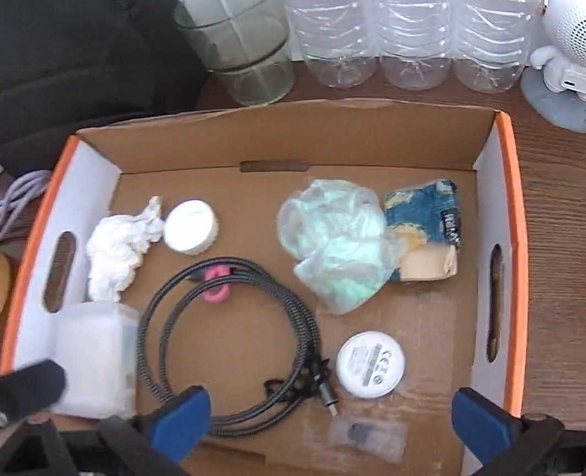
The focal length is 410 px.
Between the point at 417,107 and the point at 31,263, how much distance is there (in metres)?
0.298

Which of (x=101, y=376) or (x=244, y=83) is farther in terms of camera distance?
(x=244, y=83)

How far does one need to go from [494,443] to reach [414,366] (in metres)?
0.155

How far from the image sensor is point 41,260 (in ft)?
0.930

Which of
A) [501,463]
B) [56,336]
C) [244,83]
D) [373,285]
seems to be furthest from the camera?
[244,83]

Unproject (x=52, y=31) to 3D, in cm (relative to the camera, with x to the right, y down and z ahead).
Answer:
(-17.0, -15.0, 22.6)

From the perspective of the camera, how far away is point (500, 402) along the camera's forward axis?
0.561 feet

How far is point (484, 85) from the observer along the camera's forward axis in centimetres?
30.7

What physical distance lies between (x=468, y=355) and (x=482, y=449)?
15.1 centimetres

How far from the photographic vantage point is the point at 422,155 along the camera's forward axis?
281mm

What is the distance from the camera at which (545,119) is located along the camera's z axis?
29.1 cm

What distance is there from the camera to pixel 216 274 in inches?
11.21

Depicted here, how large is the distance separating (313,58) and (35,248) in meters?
0.270

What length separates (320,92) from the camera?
359 millimetres

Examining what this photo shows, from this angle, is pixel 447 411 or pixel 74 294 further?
pixel 74 294

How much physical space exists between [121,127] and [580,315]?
0.367m

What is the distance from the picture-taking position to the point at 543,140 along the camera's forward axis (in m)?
0.283

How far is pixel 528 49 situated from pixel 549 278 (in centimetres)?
18.2

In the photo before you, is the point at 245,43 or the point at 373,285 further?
the point at 245,43

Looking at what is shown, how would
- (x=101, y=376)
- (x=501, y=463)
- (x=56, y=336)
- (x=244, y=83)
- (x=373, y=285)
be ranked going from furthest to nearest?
(x=244, y=83) > (x=56, y=336) > (x=101, y=376) > (x=373, y=285) > (x=501, y=463)

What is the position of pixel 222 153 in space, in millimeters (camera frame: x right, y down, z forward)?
(-57, -68, 323)

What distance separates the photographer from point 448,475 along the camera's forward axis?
0.674 feet

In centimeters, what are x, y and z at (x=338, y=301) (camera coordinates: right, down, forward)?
(2.6, 3.6, 23.0)
